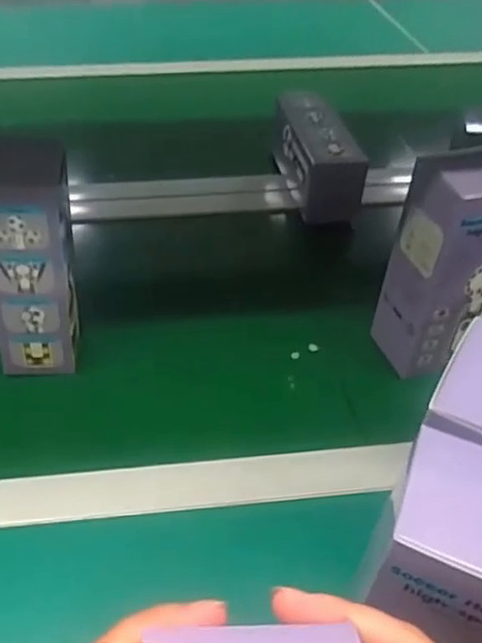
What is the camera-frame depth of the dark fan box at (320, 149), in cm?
78.6
